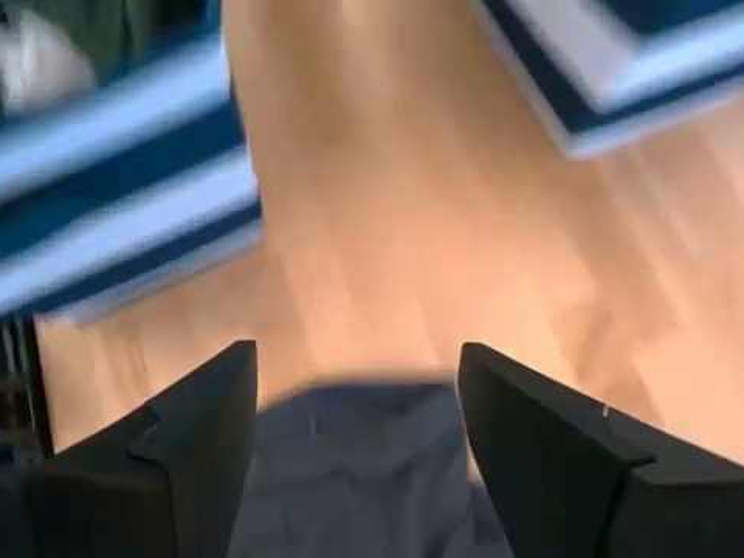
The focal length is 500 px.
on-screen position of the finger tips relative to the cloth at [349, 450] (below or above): above
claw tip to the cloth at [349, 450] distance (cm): 31.5
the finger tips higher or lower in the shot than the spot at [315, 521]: higher
